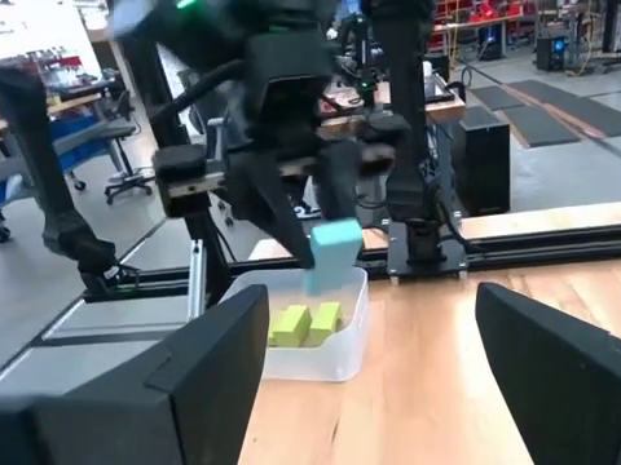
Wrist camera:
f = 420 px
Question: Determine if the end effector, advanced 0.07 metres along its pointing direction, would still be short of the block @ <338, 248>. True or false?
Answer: True

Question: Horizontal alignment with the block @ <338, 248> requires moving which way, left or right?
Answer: left

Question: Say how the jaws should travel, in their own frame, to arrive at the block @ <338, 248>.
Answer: Left 0.012 metres, then down 0.050 metres, then forward 0.148 metres

